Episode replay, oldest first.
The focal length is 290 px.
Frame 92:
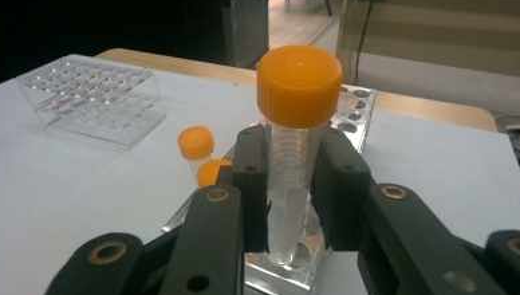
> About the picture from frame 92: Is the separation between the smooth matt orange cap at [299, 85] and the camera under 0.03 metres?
No.
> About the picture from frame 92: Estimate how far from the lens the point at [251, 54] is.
The depth is 1.961 metres.
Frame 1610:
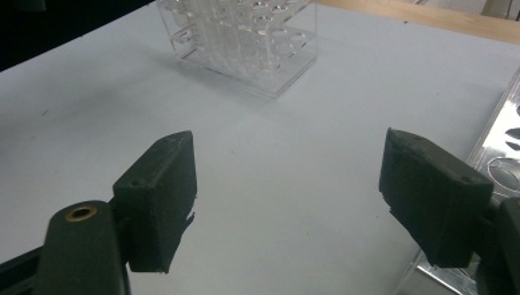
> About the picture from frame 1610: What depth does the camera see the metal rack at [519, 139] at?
Somewhere near 0.135 metres.
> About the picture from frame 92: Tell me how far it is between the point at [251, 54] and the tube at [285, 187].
Roughly 1.976 metres.
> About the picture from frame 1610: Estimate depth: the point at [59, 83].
It's about 0.372 metres away.
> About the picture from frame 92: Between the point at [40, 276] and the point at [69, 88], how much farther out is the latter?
It's 0.119 metres deeper.
